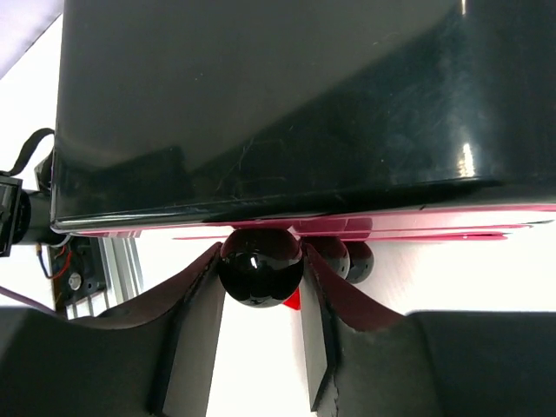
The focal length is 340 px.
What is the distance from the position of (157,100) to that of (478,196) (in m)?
0.092

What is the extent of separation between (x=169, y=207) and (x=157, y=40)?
5.5cm

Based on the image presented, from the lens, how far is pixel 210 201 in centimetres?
9.2

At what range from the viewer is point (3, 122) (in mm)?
529

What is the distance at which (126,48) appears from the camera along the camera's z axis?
4.55 inches

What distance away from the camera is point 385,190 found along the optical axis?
7.2 cm

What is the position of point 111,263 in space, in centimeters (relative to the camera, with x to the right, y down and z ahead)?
(-18.7, 5.6, 38.0)

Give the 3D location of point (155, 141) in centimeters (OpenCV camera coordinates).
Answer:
(-3.7, -2.2, 10.4)

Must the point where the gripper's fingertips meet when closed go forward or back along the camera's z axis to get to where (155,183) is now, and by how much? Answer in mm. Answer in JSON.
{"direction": "back", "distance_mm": 47}

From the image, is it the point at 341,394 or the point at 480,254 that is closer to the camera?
the point at 341,394

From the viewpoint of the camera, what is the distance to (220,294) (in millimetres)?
127

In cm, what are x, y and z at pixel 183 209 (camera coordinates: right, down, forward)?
(-2.7, -0.1, 9.7)

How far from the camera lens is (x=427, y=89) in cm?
6.9

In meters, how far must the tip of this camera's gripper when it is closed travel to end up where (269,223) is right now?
0.047

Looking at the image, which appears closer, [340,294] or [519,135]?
[519,135]

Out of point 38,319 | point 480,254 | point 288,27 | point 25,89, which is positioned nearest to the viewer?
point 38,319

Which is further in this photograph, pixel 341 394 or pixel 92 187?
pixel 92 187

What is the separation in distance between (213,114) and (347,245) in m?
0.146

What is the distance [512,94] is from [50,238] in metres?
0.442

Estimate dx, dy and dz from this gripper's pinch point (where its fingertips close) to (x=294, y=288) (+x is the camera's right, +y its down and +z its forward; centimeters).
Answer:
(1.2, 1.0, -2.7)

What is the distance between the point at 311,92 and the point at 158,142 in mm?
50

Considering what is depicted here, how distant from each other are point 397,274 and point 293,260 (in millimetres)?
151

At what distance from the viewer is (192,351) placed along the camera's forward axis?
87 millimetres

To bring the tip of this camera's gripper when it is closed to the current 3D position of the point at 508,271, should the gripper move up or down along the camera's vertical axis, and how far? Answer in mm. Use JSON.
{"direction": "down", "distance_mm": 20}

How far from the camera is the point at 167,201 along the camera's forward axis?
99mm

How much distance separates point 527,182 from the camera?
2.46 inches

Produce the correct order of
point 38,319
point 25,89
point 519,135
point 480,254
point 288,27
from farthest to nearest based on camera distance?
point 25,89, point 480,254, point 288,27, point 519,135, point 38,319
